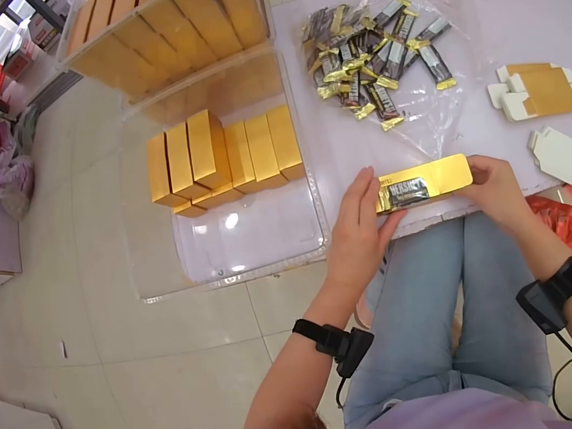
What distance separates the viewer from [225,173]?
466 millimetres

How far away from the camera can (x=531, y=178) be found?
39.0 centimetres

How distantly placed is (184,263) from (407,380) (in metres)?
0.396

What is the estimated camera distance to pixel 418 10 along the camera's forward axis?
46.6cm

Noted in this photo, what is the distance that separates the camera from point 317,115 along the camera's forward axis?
488mm

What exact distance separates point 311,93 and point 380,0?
0.714 feet

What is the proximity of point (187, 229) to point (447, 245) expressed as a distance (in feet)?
1.329

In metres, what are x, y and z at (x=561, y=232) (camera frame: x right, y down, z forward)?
(0.701, 0.058, 0.643)

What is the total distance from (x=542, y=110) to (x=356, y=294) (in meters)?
0.399

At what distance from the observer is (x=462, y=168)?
0.372 m

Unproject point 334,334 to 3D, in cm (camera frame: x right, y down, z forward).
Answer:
(5.3, 14.6, 38.6)

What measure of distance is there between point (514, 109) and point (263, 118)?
0.373m

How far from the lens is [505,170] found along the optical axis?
34.4cm

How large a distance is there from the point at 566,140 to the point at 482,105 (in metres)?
0.154

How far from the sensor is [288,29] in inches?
20.72

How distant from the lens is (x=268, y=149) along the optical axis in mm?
450

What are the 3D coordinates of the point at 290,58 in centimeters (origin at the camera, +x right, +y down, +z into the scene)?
(-0.3, -25.6, 51.2)

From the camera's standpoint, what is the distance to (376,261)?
40.2 cm
